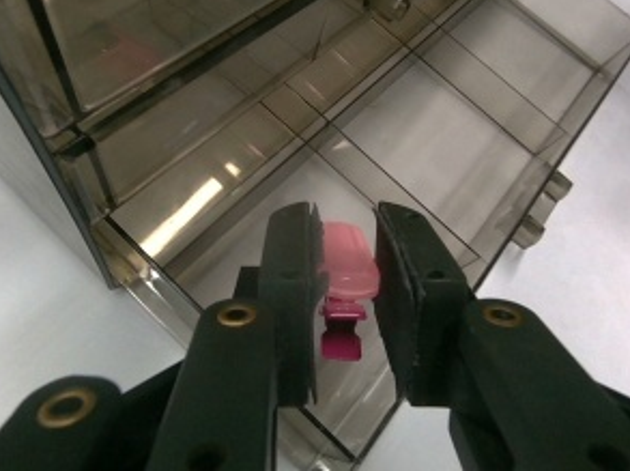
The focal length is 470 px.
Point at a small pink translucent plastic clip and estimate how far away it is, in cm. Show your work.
Location: (351, 267)
Edges: (346, 360), (353, 227)
Size in the image = sqrt((353 - 346)^2 + (360 - 227)^2) = 133 px
Physical size: about 2.7 cm
Depth = focal length * physical size / size in the image = 470 * 2.7 / 133 = 9.5 cm
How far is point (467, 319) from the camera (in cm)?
6.9
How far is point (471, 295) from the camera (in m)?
0.075
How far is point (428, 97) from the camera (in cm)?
19.4
